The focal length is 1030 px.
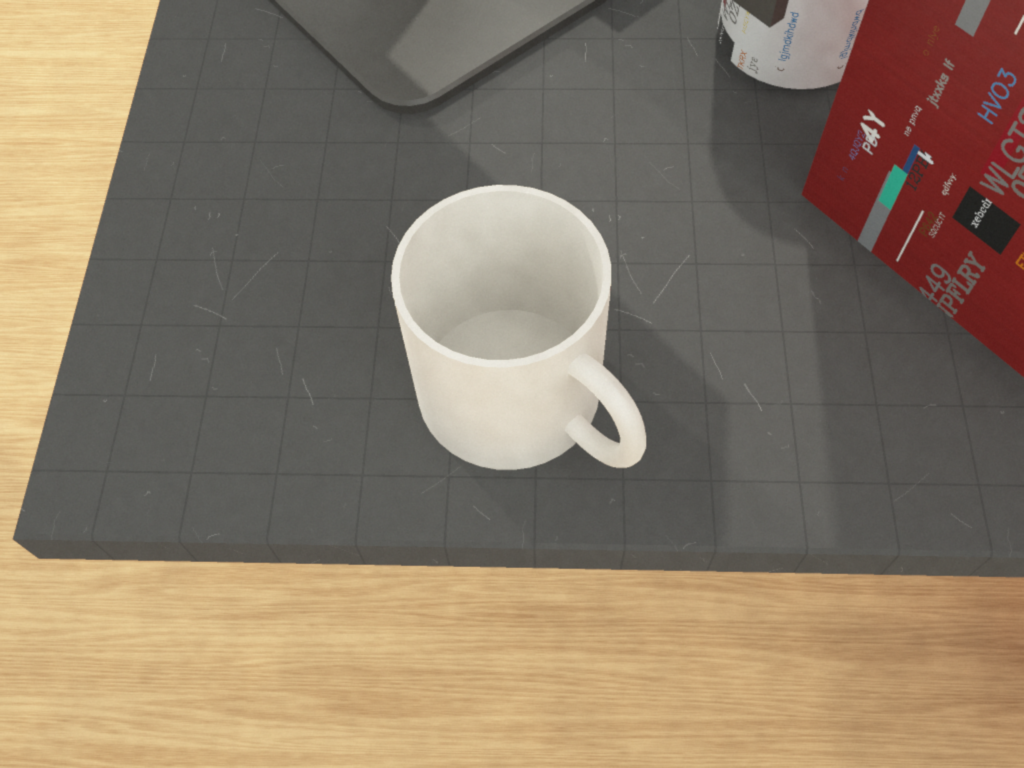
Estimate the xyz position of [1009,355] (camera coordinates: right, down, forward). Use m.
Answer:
(0.225, -0.013, 0.464)

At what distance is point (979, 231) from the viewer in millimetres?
435

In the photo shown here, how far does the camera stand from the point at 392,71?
0.553m

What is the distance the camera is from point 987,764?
97.4cm

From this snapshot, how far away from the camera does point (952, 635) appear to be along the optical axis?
103.2cm

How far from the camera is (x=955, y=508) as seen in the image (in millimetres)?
437

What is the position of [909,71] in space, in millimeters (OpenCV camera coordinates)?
(161, -126, 415)

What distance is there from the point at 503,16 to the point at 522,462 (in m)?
0.270

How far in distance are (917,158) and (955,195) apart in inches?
0.89

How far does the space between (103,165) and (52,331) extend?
0.842 ft

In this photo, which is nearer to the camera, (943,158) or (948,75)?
(948,75)

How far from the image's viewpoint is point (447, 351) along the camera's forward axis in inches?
14.73

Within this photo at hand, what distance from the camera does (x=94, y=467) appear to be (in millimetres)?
457

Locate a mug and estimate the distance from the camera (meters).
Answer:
(510, 306), 0.483 meters

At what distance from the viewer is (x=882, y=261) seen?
1.634ft

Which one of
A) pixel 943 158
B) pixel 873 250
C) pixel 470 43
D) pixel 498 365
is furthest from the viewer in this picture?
pixel 470 43

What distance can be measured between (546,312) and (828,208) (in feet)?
0.500

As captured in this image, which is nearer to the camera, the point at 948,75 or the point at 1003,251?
the point at 948,75
